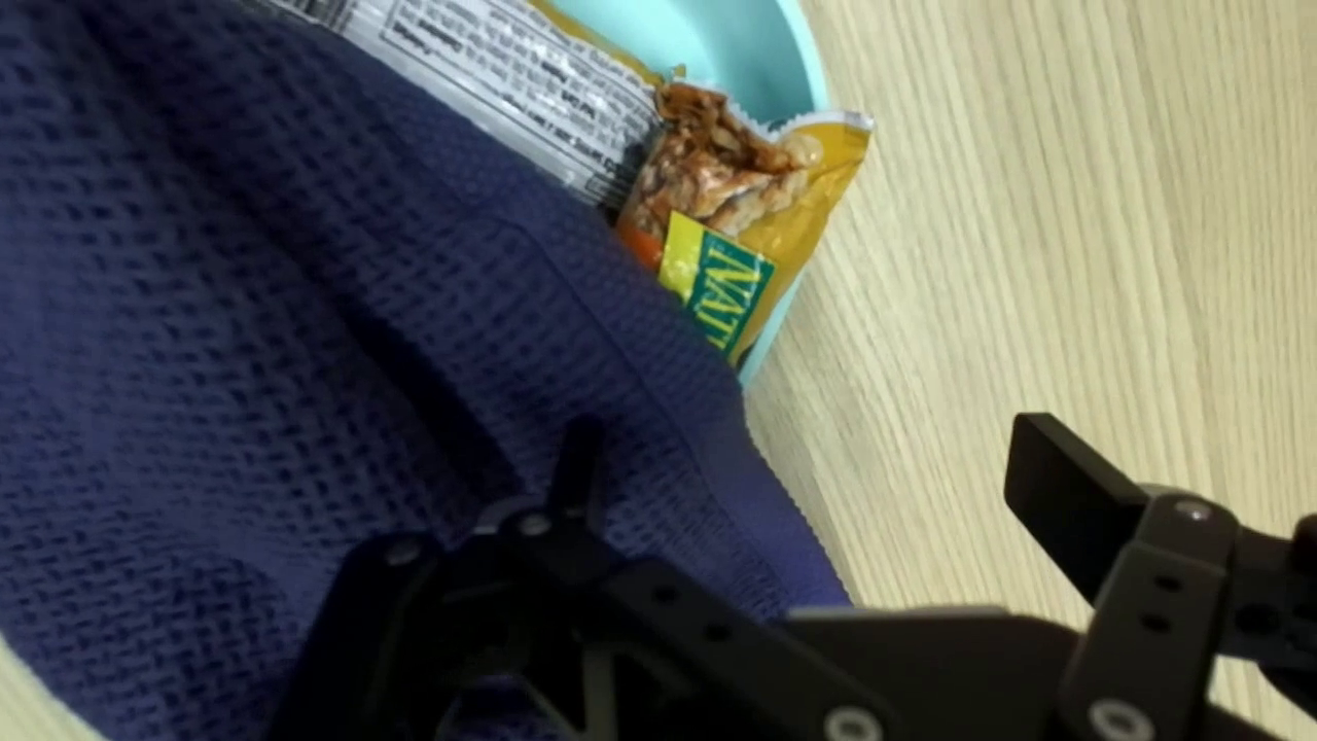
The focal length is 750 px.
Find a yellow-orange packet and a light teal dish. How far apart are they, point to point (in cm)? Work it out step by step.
Yellow-orange packet: pixel (743, 183), depth: about 15.5 cm
Light teal dish: pixel (743, 47), depth: about 17.8 cm
Offset across the image: about 3.8 cm
Depth offset = 17.8 - 15.5 = 2.3 cm
Distance = sqrt(offset across the image^2 + depth offset^2) = sqrt(3.8^2 + 2.3^2) = 4.4 cm
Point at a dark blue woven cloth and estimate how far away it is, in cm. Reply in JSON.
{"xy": [326, 312], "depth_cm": 12.9}
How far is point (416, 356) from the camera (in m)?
0.141
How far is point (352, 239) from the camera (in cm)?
13.4
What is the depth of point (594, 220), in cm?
14.9
